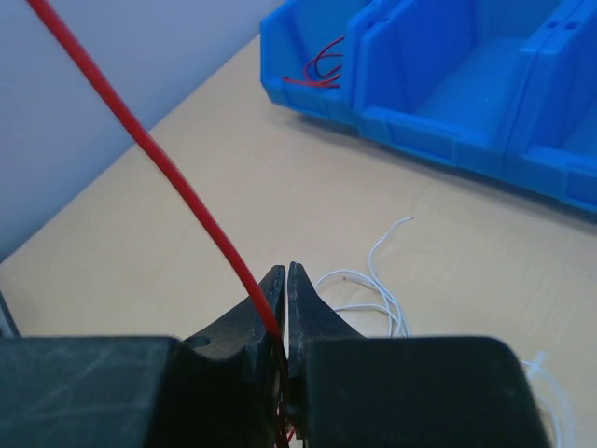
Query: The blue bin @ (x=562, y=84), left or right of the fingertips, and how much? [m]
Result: right by 0.188 m
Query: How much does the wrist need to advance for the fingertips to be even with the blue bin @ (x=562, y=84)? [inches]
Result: 6.1 in
